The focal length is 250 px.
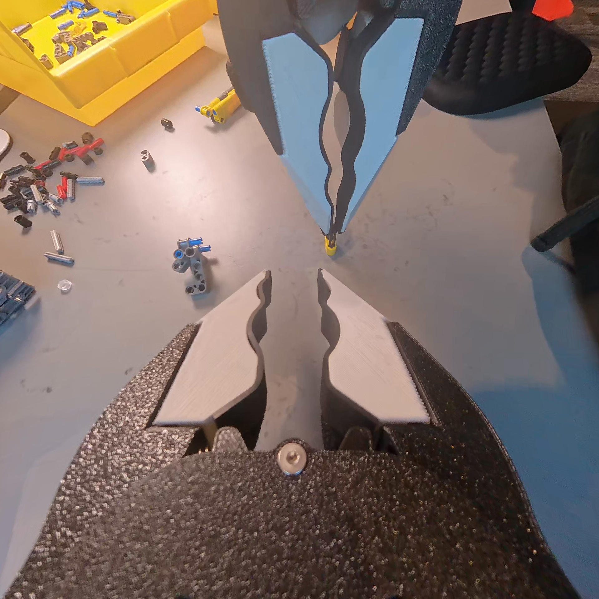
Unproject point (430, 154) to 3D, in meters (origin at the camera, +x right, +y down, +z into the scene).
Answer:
(0.122, -0.134, 0.234)

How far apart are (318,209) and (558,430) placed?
0.615 ft

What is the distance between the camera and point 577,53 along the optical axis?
0.833 feet

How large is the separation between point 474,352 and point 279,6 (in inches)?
7.74

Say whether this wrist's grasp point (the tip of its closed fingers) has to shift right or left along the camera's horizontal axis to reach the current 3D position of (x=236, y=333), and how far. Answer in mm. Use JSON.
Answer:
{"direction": "left", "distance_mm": 23}

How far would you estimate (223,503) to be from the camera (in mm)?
46

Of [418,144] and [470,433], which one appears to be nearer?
[470,433]

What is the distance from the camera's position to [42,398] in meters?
0.16

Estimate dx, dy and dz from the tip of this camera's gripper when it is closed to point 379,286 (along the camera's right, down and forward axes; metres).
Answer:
(0.058, 0.005, 0.031)

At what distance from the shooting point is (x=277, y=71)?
0.333 feet

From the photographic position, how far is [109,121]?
10.72 inches

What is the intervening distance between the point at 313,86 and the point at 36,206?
0.888 feet

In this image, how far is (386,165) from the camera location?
23.1 centimetres

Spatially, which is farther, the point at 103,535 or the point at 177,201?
the point at 177,201

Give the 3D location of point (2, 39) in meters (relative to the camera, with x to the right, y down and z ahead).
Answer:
(-0.241, -0.211, 0.204)

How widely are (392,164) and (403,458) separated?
0.803ft

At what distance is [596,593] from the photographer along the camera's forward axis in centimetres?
11.6

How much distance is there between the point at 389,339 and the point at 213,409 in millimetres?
60

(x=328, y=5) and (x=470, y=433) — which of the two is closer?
(x=470, y=433)

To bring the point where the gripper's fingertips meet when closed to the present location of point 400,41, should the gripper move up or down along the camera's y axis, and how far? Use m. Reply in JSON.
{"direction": "up", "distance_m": 0.090}

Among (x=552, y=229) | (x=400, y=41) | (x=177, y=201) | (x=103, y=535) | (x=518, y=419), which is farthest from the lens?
(x=177, y=201)

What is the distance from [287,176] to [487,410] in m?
0.23

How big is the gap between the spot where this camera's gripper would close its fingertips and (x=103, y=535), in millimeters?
127

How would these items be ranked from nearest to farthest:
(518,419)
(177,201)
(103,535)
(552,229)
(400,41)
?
1. (103,535)
2. (400,41)
3. (518,419)
4. (552,229)
5. (177,201)

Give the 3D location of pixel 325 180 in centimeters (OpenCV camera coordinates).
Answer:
(1.4, -6.5, 13.9)

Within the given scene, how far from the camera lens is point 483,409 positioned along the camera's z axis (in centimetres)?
14.9

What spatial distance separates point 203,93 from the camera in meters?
0.29
